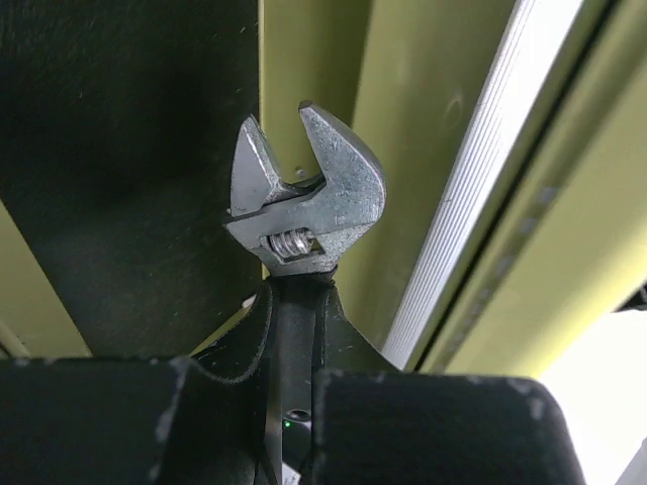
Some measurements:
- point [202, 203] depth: 7.6 in.
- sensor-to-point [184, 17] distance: 5.5 in.
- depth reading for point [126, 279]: 6.9 in.
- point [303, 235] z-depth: 5.0 in.
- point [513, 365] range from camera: 7.2 in.
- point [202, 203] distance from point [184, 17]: 3.2 in.
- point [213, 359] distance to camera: 3.0 in.
